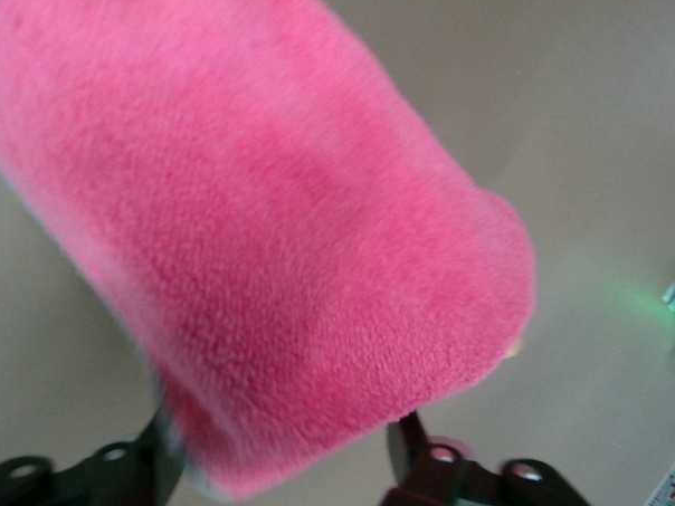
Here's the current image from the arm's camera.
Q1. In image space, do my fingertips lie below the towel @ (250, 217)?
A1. Yes.

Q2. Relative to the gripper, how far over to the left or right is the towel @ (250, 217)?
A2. Approximately 1.3 cm left.

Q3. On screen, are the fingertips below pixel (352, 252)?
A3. Yes.

